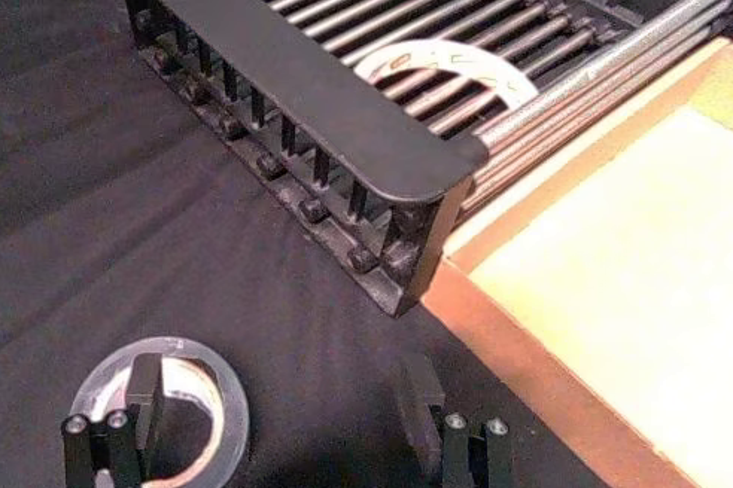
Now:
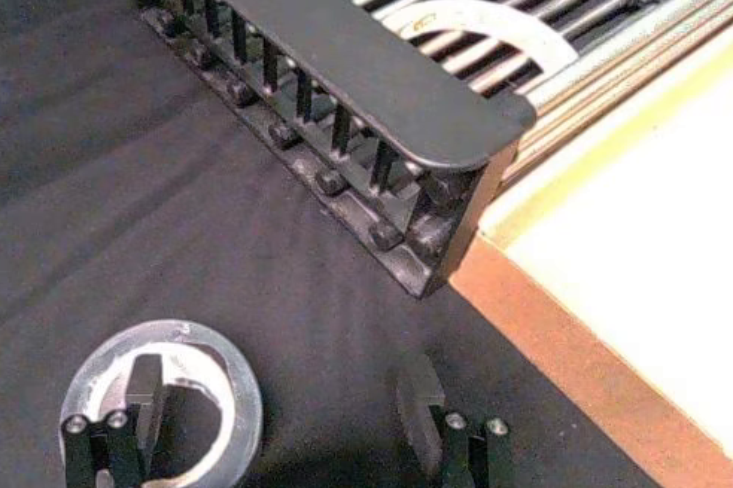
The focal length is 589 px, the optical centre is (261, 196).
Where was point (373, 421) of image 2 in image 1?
[350, 429]
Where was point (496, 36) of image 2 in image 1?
[466, 74]
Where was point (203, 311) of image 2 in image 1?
[196, 328]
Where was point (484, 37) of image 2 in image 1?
[456, 75]
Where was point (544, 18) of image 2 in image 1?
[510, 57]
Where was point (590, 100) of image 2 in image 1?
[543, 137]
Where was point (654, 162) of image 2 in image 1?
[610, 190]
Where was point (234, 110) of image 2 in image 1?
[225, 143]
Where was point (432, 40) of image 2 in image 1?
[408, 78]
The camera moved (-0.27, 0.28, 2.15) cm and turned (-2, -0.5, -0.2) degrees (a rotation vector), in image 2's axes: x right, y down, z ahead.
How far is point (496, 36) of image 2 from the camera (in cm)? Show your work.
In image 1: (466, 74)
Lens distortion: small
Without the rotation = (466, 74) rotated by (2, 0.5, 0.2) degrees = (474, 53)
Disparity in x = 474 - 496 = -22 px
Pixels from centre = 474 - 261 = 213 px
Depth = (focal length * move right - pixels from centre * move ahead) / disparity = (589 * (-0.27) - 213 * 2.15) / (-22) = (-159.03 - 457.95) / (-22) = -616.98 / (-22) = 28.0 cm
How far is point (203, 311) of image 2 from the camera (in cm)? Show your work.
In image 1: (196, 328)
Lens distortion: small
Without the rotation = (196, 328) rotated by (2, 0.5, 0.2) degrees = (201, 306)
Disparity in y = 306 - 311 = -5 px, too small to triangulate
Depth ≈ 21.6 cm
